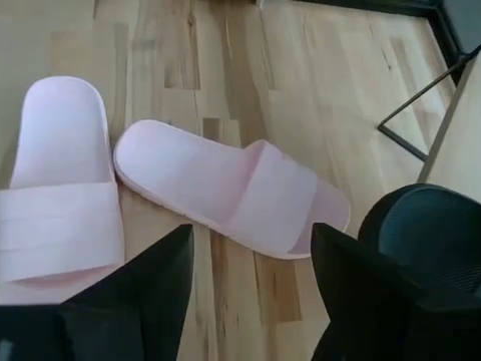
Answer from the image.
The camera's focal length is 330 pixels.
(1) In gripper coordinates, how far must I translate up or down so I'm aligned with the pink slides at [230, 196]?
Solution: Down 6.9 centimetres
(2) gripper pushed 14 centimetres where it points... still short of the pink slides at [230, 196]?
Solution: Yes
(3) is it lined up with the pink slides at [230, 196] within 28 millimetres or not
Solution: No
